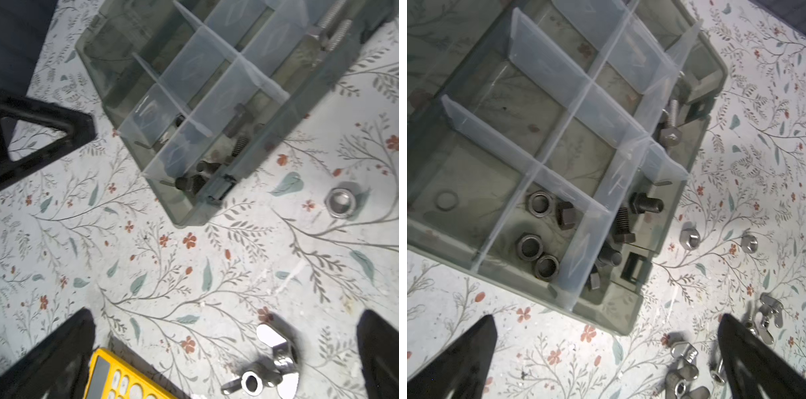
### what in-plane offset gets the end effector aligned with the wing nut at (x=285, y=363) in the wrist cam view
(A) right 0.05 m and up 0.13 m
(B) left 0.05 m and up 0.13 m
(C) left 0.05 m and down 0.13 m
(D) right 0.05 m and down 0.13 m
D

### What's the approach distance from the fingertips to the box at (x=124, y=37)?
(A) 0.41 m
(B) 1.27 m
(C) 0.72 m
A

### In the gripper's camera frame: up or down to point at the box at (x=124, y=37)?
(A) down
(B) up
B

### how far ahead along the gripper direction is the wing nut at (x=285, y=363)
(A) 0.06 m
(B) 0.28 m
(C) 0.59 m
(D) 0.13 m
A

